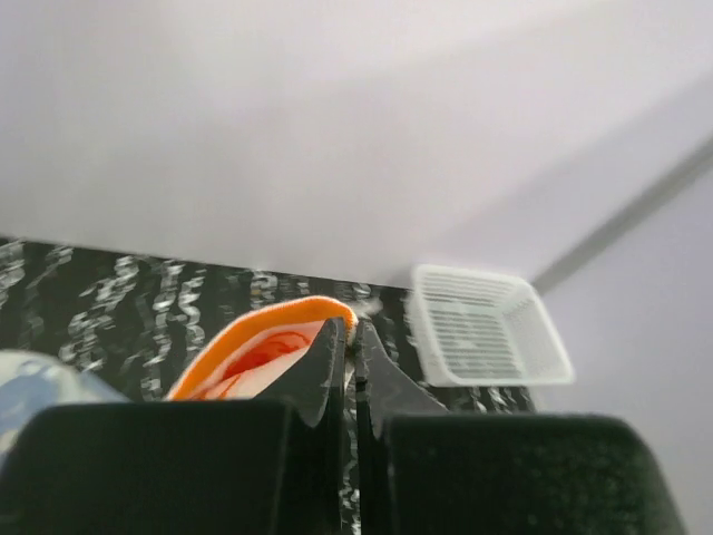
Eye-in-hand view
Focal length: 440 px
Which lies at the greater depth: the spot at x=394, y=85 or the spot at x=690, y=465?
Answer:
The spot at x=690, y=465.
Please estimate how far the spot at x=127, y=227 lies from the spot at x=389, y=376.
Answer:
Approx. 72 cm.
please estimate depth for the spot at x=127, y=227
Answer:
Approx. 70 cm.
Okay, the spot at x=486, y=46 versus the spot at x=123, y=326: which one's closer to the camera?
Answer:
The spot at x=486, y=46.
Which is closer: the spot at x=119, y=137, the spot at x=389, y=376?
Answer:
The spot at x=389, y=376.
what's the real distance the spot at x=119, y=137 to the spot at x=394, y=85
Answer:
Approx. 37 cm.
